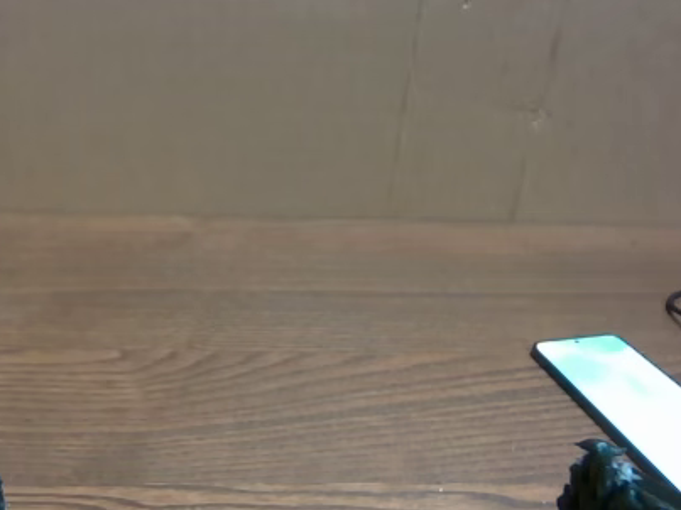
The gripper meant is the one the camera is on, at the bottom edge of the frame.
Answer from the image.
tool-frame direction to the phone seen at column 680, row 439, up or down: down
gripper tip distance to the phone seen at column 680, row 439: 34.5 cm
